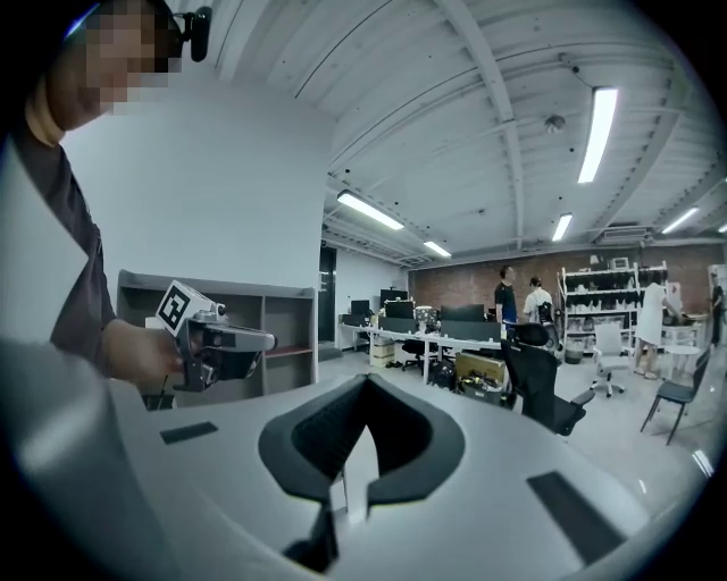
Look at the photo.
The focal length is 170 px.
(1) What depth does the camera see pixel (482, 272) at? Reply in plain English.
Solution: Depth: 4.30 metres.
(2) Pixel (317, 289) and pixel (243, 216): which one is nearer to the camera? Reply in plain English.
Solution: Should be pixel (243, 216).
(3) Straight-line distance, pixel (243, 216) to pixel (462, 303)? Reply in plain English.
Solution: Around 5.27 metres.
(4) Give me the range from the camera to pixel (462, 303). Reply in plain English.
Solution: The camera is 4.64 metres from pixel (462, 303).
